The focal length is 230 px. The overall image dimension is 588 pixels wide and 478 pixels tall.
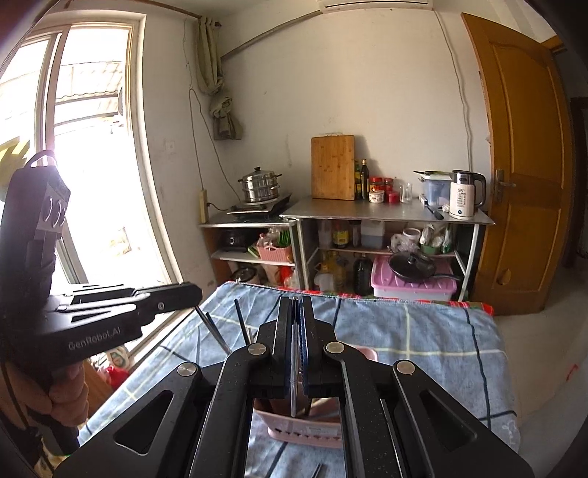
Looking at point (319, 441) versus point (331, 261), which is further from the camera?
point (331, 261)

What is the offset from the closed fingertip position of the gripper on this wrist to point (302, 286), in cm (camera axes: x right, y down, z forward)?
(6.3, 22.2, 132.7)

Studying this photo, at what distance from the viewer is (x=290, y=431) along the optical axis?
235 millimetres

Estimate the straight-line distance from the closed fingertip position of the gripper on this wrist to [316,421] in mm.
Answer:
178

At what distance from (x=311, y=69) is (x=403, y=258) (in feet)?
4.69

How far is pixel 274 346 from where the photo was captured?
0.08 m

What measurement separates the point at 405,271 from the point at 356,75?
4.286 ft

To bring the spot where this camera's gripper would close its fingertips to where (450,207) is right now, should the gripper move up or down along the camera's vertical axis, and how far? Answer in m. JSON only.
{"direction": "up", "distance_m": 0.239}

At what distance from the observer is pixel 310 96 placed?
1335 mm

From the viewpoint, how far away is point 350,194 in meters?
1.44

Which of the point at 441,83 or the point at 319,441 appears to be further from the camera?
the point at 441,83

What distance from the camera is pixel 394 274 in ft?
4.20

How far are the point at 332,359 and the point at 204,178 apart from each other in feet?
5.45

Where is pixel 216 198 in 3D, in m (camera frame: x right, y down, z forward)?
(-0.580, -0.368, 1.632)

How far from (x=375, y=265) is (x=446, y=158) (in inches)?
34.74

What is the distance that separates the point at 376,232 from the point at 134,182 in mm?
1645

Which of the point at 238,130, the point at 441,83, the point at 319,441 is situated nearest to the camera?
the point at 319,441

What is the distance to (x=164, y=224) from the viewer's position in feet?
4.17

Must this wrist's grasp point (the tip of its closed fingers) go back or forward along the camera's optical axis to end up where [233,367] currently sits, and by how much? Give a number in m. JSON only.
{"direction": "back", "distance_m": 0.062}

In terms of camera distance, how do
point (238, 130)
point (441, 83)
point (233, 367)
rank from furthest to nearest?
point (238, 130)
point (441, 83)
point (233, 367)

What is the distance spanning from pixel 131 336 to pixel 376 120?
1587 mm

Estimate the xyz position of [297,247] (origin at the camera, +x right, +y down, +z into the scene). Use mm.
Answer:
(28, 1, 1341)

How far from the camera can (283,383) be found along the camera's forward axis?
0.07 m

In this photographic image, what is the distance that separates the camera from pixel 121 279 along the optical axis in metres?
2.44

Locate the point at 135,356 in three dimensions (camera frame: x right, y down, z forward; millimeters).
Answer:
(-977, 682, 1038)

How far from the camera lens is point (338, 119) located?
1.34 m

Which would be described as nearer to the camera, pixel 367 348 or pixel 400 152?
pixel 367 348
